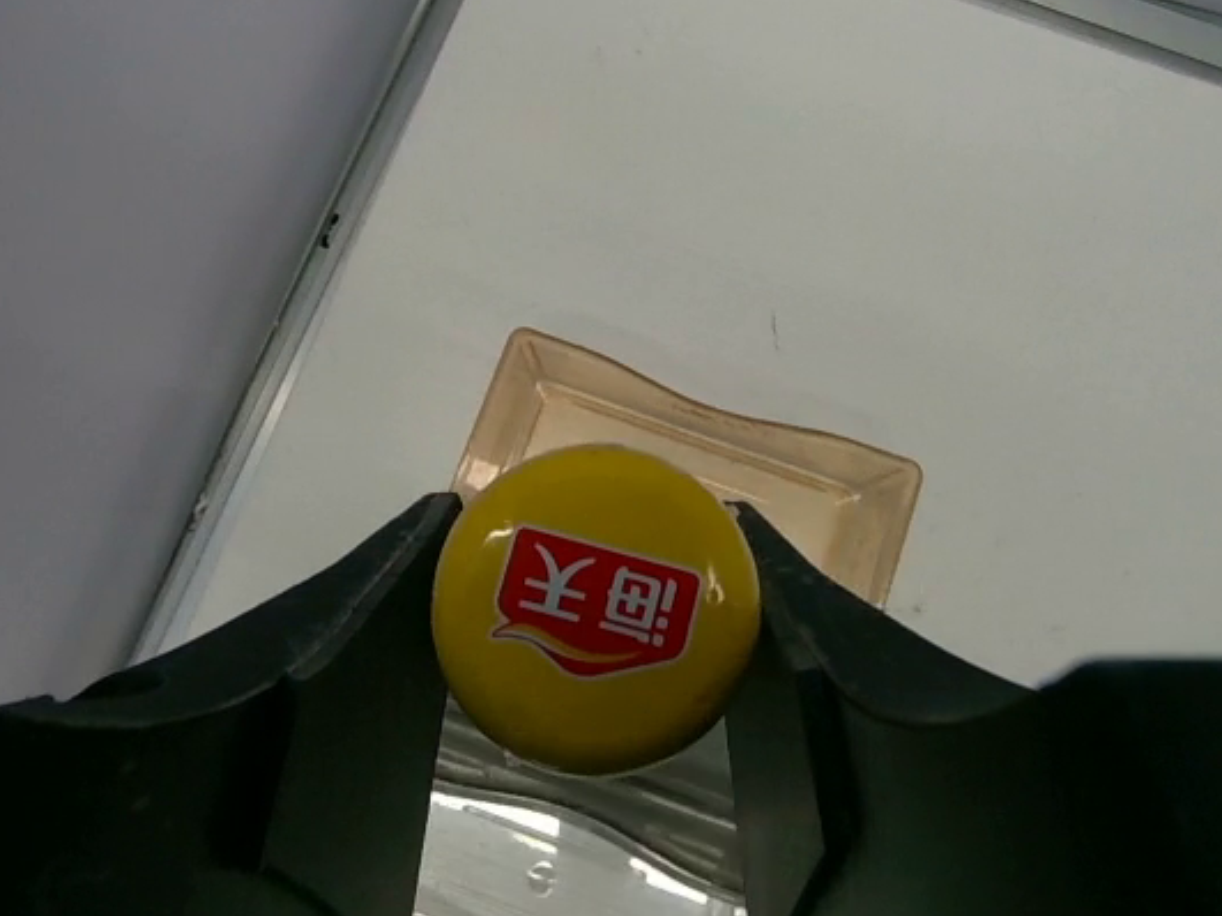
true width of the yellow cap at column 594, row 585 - 35 mm.
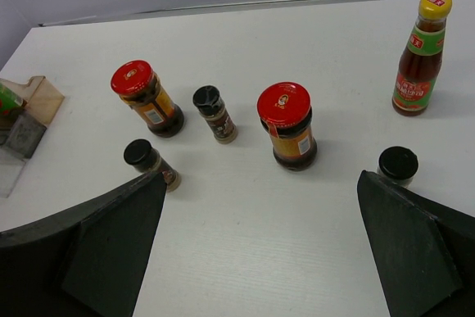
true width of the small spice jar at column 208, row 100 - 34 mm.
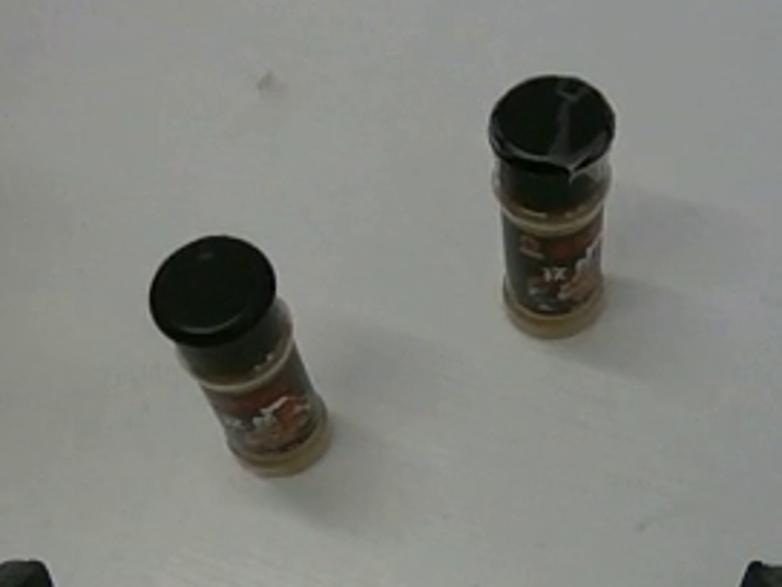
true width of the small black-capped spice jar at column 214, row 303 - 36 mm.
